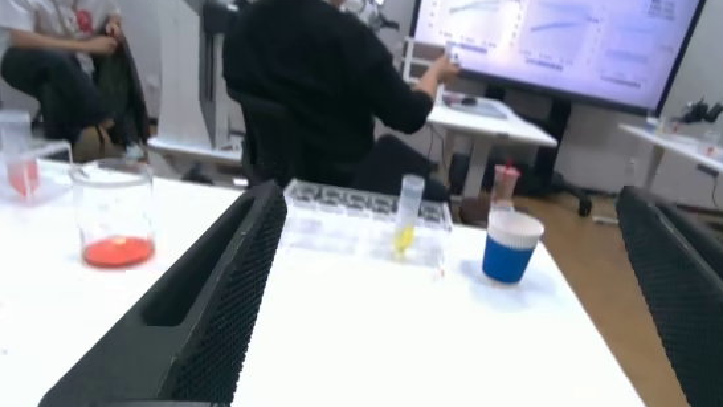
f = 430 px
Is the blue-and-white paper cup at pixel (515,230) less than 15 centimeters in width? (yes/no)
Yes
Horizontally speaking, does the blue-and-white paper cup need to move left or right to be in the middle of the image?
Left
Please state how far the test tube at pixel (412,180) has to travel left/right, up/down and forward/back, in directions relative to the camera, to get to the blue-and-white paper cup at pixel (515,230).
14.4 centimeters to the right, then 6.8 centimeters down, then 0.2 centimeters back
